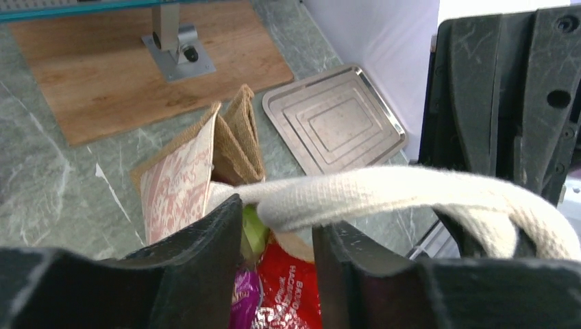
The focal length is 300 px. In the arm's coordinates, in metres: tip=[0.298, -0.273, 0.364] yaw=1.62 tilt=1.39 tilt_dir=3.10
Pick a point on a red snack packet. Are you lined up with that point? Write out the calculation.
Red snack packet: at (289, 310)
Where the gripper would land if it went straight down: (177, 277)
Offset right in the picture: about 0.099 m
Offset up in the picture: about -0.044 m
Picture right, in the arm's axes = (cos(yaw), sin(yaw)) = (cos(1.62), sin(1.62)) = (-0.049, 0.999)
Picture up, in the arm's axes = (-sin(yaw), cos(yaw)) = (-0.999, -0.049)
Move = offset right * picture right + offset up * picture up = 0.099 * (-0.049, 0.999) + (-0.044) * (-0.999, -0.049) = (0.039, 0.101) m
Target = tip + move = (0.298, -0.273) + (0.039, 0.101) = (0.337, -0.172) m
Length of the move = sqrt(0.039^2 + 0.101^2) = 0.108 m
Lined up (within 0.02 m)? 0.108 >= 0.02, so no
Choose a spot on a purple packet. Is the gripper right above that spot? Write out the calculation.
Purple packet: at (246, 284)
Where the gripper would land if it went straight down: (177, 277)
Offset right in the picture: about 0.041 m
Offset up in the picture: about -0.024 m
Picture right, in the arm's axes = (cos(yaw), sin(yaw)) = (cos(1.62), sin(1.62)) = (-0.049, 0.999)
Picture up, in the arm's axes = (-sin(yaw), cos(yaw)) = (-0.999, -0.049)
Move = offset right * picture right + offset up * picture up = 0.041 * (-0.049, 0.999) + (-0.024) * (-0.999, -0.049) = (0.022, 0.042) m
Target = tip + move = (0.298, -0.273) + (0.022, 0.042) = (0.320, -0.231) m
Length of the move = sqrt(0.022^2 + 0.042^2) = 0.047 m
Lined up (within 0.02 m)? 0.047 >= 0.02, so no
